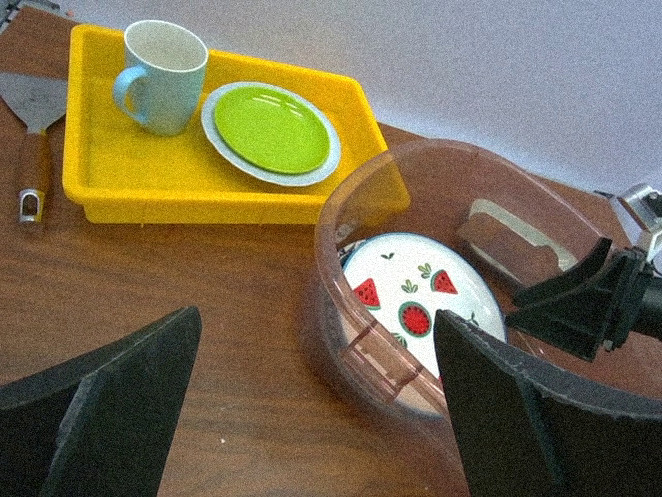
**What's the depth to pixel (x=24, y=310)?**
33.3 centimeters

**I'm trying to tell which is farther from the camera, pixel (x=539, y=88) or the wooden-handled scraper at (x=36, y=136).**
Pixel (x=539, y=88)

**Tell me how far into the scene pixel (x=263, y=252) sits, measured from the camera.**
45.7 centimeters

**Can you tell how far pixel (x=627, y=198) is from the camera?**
36.6 centimeters

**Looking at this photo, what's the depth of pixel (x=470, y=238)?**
54.1 centimeters

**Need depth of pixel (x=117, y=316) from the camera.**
36.0 centimeters

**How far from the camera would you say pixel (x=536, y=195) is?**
47.2 centimeters

